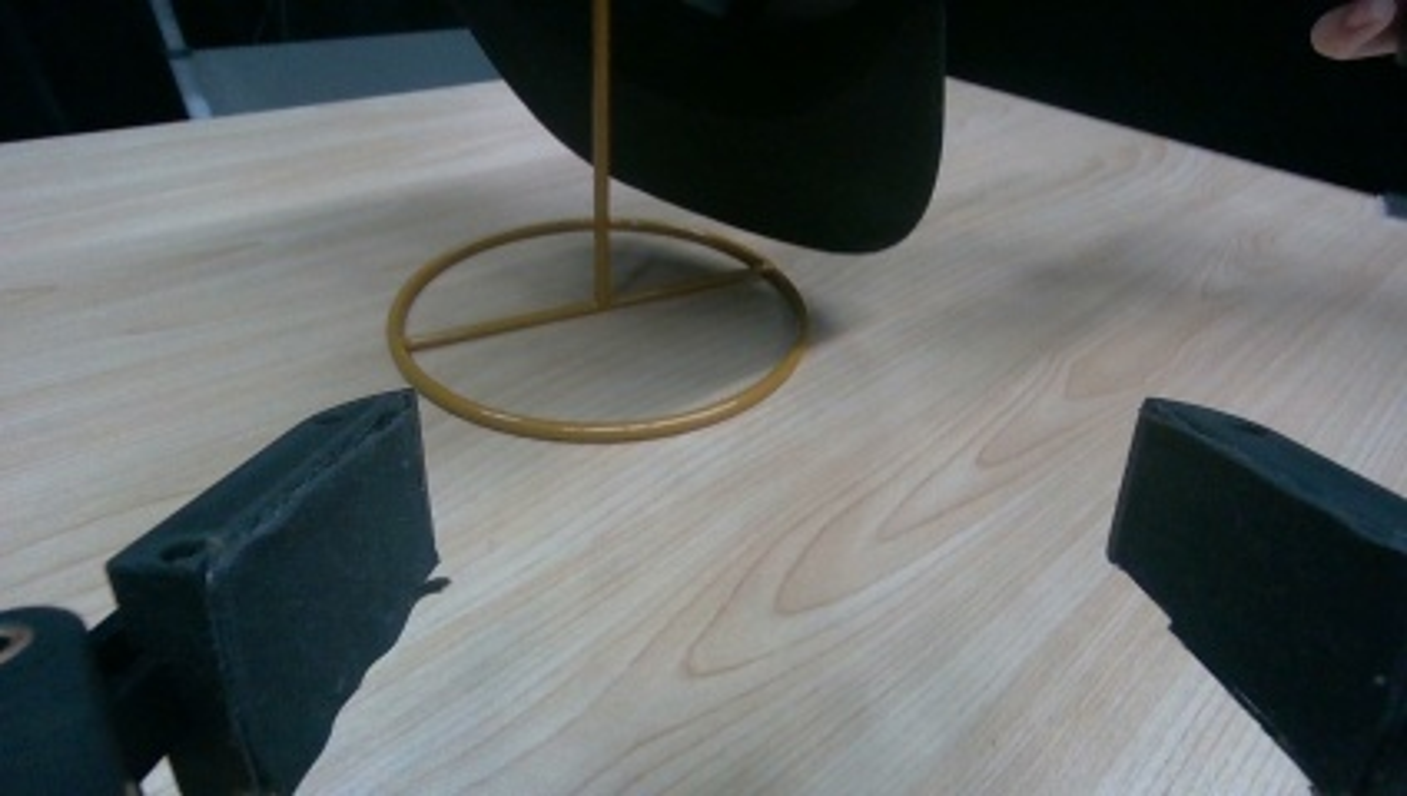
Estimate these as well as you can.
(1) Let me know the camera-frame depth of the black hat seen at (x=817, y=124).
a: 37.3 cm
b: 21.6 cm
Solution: b
